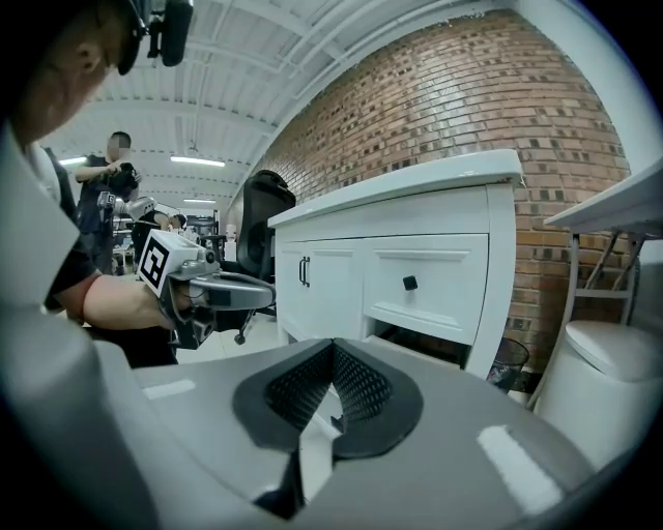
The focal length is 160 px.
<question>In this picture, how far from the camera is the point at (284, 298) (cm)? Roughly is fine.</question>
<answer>approx. 83 centimetres</answer>
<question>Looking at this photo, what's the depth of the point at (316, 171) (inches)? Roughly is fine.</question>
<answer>approx. 51 inches</answer>
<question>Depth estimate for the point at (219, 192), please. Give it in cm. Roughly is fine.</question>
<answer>approx. 382 centimetres</answer>
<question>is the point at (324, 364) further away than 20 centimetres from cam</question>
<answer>no</answer>
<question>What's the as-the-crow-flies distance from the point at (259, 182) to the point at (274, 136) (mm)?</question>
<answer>approx. 2108 millimetres</answer>
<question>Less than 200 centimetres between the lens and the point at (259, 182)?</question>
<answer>yes</answer>
